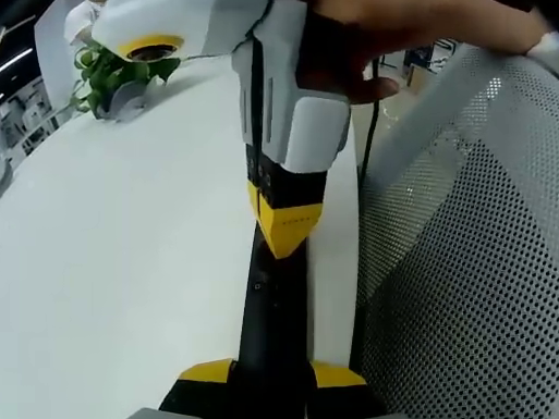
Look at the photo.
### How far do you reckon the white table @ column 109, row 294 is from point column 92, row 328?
3.2 centimetres

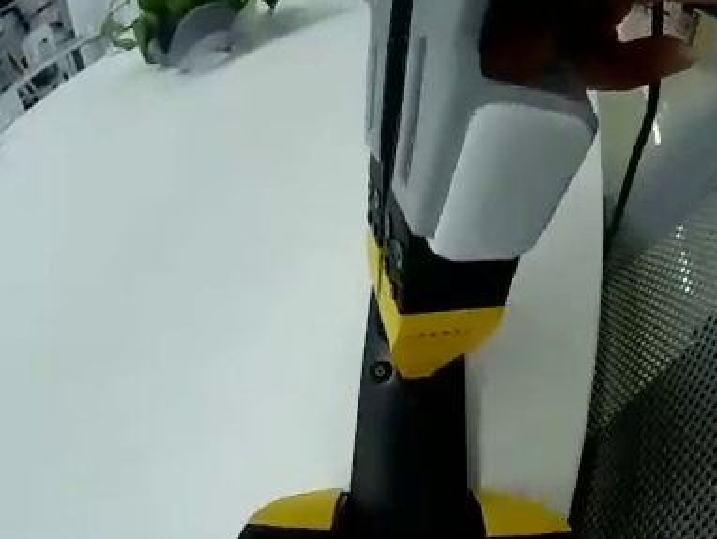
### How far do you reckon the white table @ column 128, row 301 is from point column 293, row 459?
13.1 centimetres

